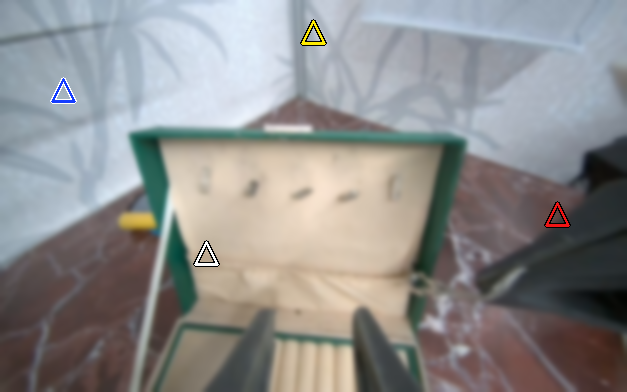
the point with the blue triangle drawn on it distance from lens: 331 mm
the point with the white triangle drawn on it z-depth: 212 mm
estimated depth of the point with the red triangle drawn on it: 374 mm
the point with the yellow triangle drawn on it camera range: 627 mm
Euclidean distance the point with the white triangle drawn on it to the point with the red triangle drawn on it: 545 mm
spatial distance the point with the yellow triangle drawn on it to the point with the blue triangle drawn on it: 561 mm
